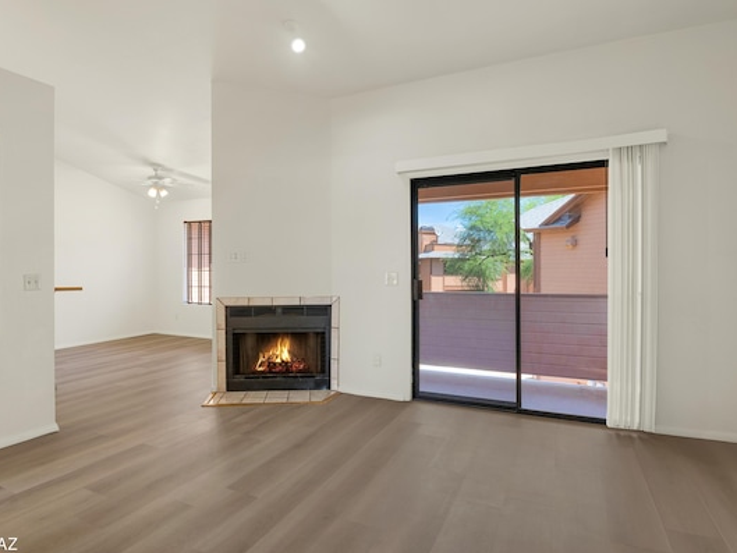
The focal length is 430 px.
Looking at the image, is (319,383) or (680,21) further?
(319,383)

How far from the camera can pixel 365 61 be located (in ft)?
12.3

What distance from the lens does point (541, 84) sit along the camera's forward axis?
3669 mm

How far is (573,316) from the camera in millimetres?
3853

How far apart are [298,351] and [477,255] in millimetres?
2091

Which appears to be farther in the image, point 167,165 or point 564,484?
point 167,165

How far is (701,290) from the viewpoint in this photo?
3.28 meters

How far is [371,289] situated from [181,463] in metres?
2.28

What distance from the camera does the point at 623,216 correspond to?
11.2ft

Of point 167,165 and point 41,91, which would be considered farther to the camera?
point 167,165

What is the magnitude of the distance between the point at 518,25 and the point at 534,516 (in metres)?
3.25

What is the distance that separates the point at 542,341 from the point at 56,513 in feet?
11.9

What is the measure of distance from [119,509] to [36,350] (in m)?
1.72

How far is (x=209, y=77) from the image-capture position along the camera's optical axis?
13.6 feet

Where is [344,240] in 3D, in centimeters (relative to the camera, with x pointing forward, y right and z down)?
(439, -25, -37)

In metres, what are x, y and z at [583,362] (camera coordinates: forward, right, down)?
(3.90, 1.88, 0.76)

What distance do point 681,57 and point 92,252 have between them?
8.24m

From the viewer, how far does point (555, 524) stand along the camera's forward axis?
7.08ft

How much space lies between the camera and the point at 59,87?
443 centimetres

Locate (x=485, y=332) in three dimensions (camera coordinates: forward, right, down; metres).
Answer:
(3.99, 1.06, 0.51)

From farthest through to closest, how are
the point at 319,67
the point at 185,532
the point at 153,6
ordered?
the point at 319,67
the point at 153,6
the point at 185,532

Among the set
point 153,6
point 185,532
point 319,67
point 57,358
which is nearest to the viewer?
point 185,532

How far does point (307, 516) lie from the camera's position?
84.8 inches
